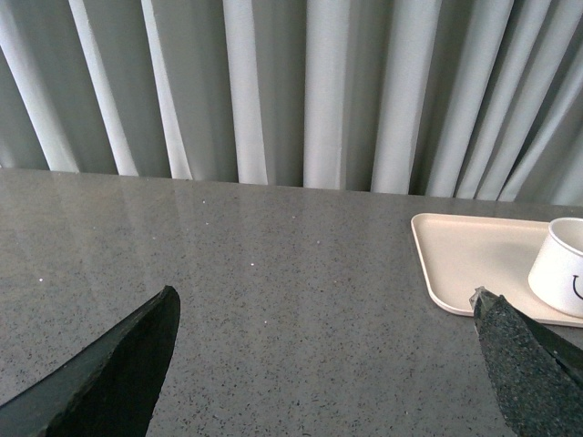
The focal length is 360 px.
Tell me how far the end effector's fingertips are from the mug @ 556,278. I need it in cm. ~41.7 cm
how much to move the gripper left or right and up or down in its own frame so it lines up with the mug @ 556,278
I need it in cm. 28.8 cm right, 18.4 cm down
